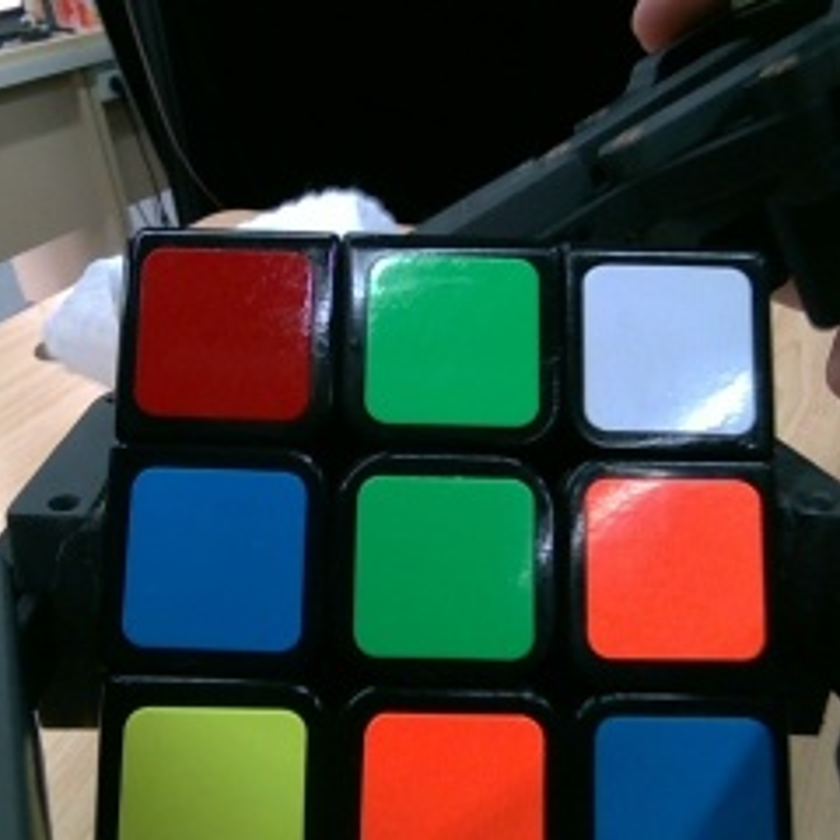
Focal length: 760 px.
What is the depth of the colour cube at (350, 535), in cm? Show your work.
Physical size ≈ 6.3 cm
Edges: (106, 535), (771, 535)
Apparent size = 771 - 106 = 665 px
Distance from the camera = focal length · physical size / apparent size = 760 · 6.3 / 665 = 7.2 cm
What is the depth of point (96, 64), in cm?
178.7
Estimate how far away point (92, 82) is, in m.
1.788
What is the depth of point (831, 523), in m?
0.073
